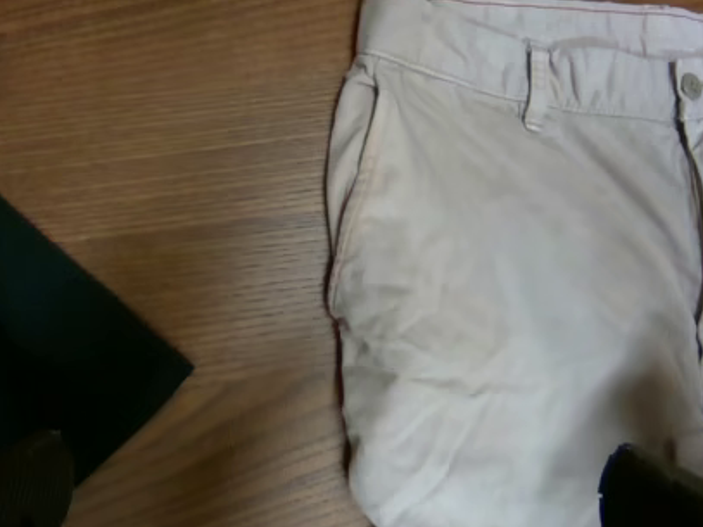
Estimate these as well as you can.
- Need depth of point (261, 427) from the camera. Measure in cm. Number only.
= 31.9
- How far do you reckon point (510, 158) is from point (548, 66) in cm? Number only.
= 6.5
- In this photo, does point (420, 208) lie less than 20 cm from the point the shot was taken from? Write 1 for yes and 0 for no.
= 0
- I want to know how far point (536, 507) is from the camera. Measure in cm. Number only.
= 34.1
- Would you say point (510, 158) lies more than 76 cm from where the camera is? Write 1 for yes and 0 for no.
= 0
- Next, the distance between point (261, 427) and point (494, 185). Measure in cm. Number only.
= 20.1
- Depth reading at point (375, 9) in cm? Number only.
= 32.5
